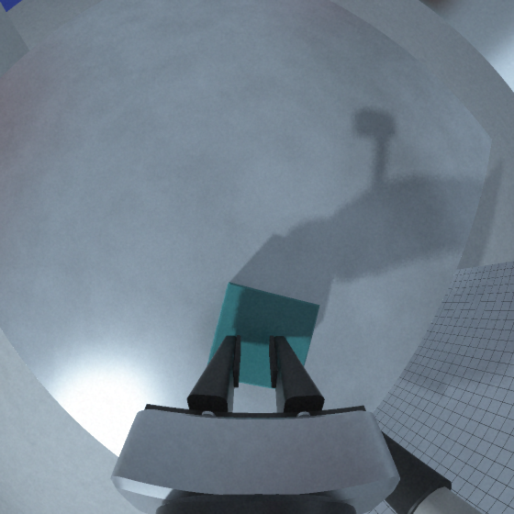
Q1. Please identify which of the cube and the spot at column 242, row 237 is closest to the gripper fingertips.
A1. cube

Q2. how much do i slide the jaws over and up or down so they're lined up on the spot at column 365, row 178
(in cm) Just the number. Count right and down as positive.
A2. [11.8, -9.3]

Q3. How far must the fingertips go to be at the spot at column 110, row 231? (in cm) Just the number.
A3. 16.3

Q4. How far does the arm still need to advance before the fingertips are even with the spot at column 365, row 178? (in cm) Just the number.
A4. 14.2

